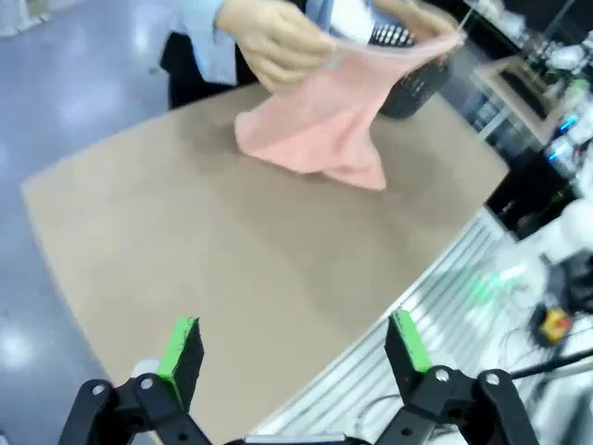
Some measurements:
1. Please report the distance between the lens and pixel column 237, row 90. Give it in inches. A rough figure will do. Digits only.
30
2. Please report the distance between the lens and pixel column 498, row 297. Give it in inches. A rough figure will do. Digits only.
34
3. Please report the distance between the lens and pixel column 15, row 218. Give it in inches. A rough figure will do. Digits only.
48
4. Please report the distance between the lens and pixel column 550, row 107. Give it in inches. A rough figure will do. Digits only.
75
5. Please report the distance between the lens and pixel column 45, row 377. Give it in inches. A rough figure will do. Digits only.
39
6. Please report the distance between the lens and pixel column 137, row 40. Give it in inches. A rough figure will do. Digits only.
79
